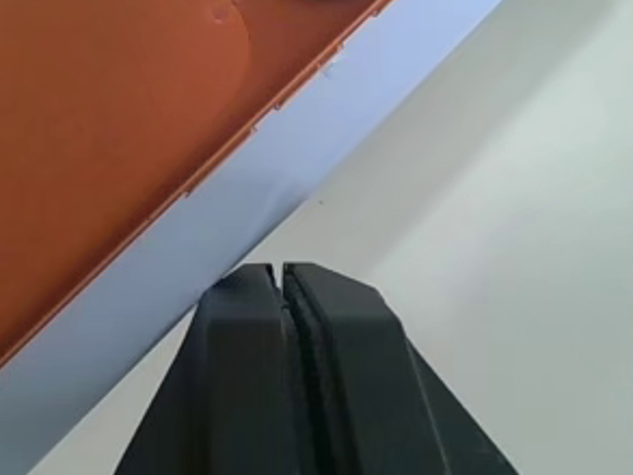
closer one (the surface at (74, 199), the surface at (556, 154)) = the surface at (74, 199)
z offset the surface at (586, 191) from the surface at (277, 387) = 79 mm
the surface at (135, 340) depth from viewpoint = 90 mm
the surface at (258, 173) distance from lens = 95 mm
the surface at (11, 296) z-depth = 91 mm
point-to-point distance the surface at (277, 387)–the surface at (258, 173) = 30 mm
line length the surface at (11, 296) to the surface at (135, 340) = 15 mm
